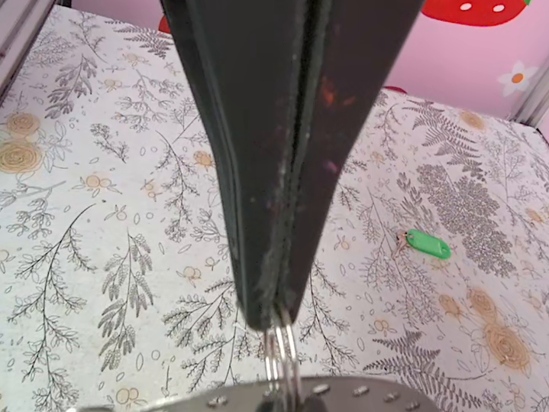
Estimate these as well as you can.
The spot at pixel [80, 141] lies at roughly 18.6 inches from the camera.
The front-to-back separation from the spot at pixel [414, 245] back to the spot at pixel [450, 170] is 4.5 inches.
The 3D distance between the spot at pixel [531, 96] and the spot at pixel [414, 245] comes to 17.5 inches.
